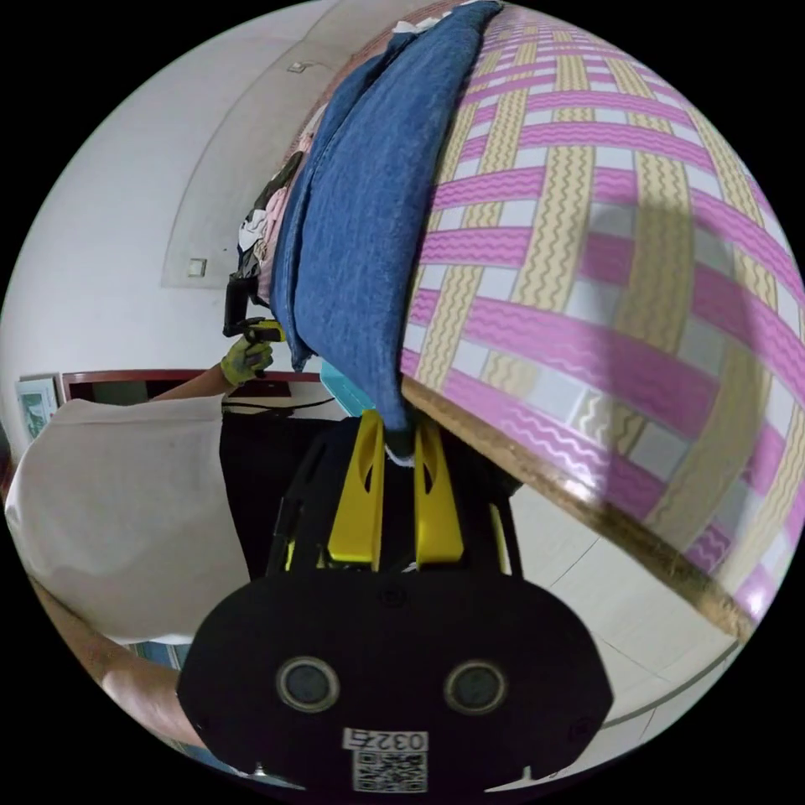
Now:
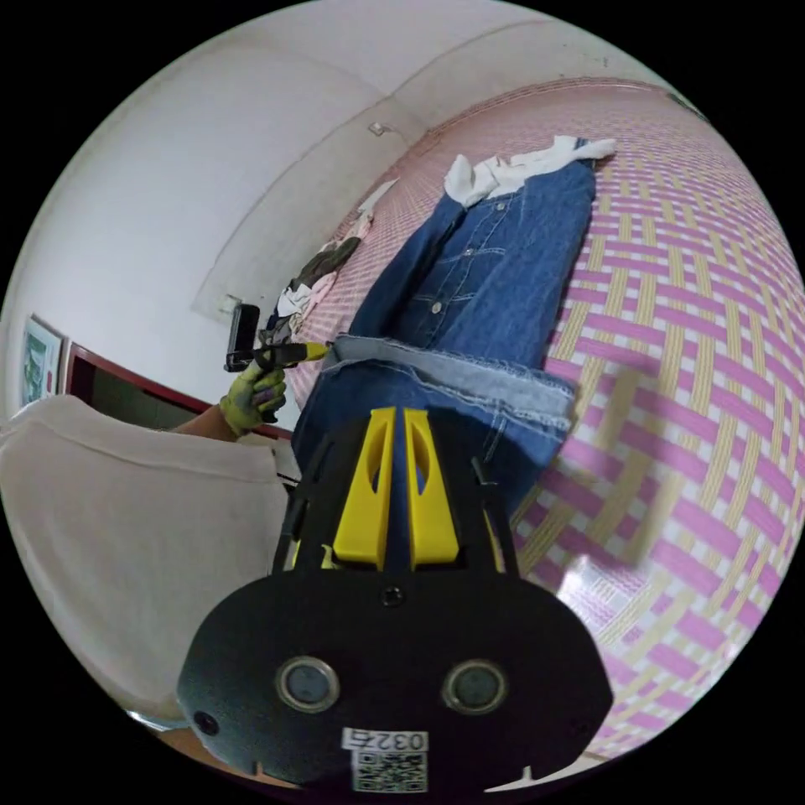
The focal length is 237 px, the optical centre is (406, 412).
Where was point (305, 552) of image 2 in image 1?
on the gripper
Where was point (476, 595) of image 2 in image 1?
on the gripper
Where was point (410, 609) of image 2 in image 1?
on the gripper
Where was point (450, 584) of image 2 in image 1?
on the gripper
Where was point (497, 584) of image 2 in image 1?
on the gripper
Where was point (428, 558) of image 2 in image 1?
on the gripper
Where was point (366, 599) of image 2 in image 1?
on the gripper
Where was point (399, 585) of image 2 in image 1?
on the gripper
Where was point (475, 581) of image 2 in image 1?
on the gripper
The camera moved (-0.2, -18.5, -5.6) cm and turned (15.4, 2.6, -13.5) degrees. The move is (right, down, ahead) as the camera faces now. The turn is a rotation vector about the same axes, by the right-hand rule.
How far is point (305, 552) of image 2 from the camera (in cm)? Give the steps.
Same point in image 1: it moves with the camera, so can't triangulate
Depth: about 5.6 cm
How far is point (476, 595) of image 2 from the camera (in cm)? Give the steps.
Same point in image 1: it moves with the camera, so can't triangulate
Depth: about 4.4 cm
